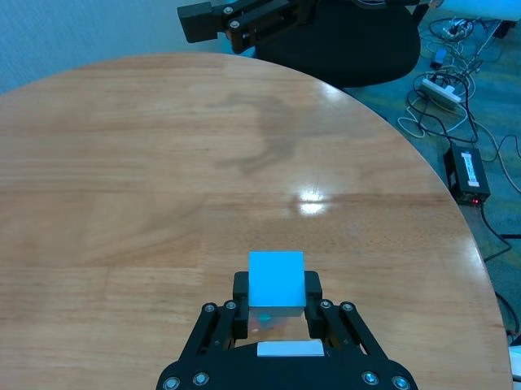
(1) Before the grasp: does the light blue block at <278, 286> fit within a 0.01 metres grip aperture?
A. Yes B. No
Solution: B. No
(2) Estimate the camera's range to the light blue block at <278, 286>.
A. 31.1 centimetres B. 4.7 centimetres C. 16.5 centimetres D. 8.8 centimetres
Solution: C. 16.5 centimetres
